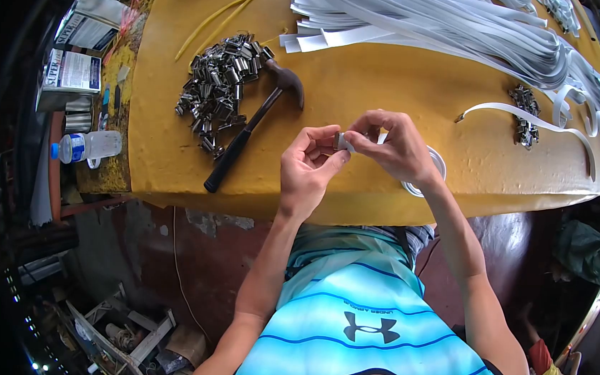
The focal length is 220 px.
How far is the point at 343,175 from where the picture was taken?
1.149 feet

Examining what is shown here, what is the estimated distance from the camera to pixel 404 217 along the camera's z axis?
391 millimetres

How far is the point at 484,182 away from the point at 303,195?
35.1 centimetres

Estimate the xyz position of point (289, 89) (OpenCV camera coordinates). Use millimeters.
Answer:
(-19, -153, 322)

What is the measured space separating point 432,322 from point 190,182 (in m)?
0.487

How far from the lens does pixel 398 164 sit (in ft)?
0.805

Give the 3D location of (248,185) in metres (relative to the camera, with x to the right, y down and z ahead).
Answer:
(-0.090, -0.004, 0.377)

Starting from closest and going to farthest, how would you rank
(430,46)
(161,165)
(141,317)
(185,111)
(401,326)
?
(401,326) < (430,46) < (185,111) < (161,165) < (141,317)

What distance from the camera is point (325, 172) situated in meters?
0.277

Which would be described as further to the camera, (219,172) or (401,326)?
(219,172)

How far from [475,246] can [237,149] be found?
43.6cm

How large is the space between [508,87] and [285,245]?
545mm

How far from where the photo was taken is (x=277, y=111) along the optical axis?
0.345 m

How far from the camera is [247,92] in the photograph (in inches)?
13.64

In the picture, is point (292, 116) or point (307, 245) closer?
point (292, 116)

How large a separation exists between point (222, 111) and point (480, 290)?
1.712ft

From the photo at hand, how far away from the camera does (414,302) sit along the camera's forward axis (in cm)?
29.9

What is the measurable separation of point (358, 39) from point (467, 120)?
0.241m

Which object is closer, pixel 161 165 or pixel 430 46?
pixel 430 46

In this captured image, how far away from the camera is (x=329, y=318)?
24.9 cm

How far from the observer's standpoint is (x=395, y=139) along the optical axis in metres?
0.239

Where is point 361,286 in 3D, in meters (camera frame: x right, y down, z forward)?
(0.095, 0.159, 0.317)

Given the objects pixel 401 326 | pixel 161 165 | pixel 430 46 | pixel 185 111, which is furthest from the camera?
pixel 161 165
